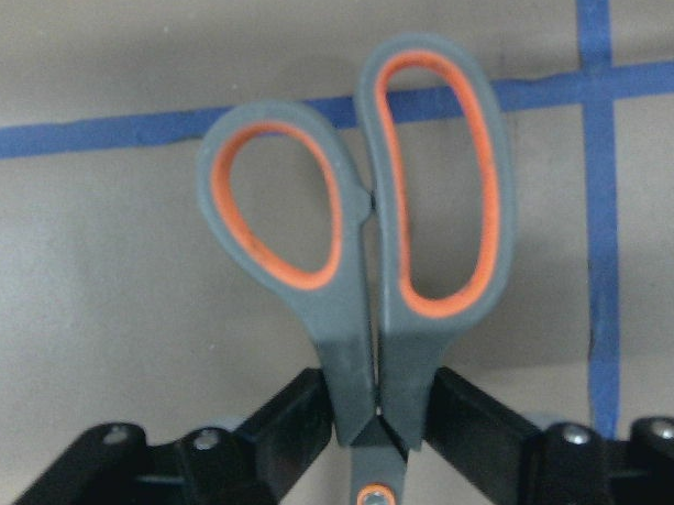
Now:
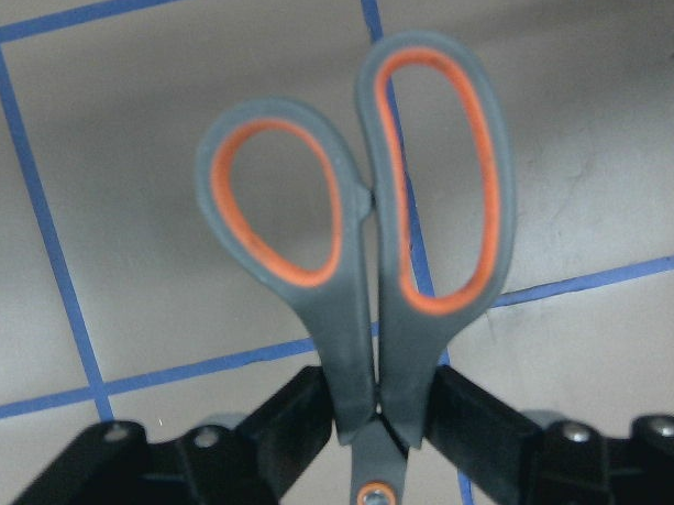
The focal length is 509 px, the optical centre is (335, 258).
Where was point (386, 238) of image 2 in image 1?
moved
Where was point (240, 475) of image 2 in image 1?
on the gripper
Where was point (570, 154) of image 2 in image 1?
out of view
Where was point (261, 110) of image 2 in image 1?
moved
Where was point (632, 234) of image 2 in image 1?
out of view
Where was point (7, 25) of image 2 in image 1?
out of view
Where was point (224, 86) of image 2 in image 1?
out of view
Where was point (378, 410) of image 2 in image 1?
moved
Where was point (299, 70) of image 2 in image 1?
out of view
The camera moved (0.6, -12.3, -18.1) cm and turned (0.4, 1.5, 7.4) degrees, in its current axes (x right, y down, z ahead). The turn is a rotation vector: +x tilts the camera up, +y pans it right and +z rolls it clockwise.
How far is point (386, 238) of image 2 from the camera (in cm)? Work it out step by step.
Same point in image 1: it moved, so can't triangulate
Depth by eye: about 12.4 cm
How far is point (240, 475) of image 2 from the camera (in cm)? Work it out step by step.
Same point in image 1: it moves with the camera, so can't triangulate
Depth by eye: about 8.3 cm
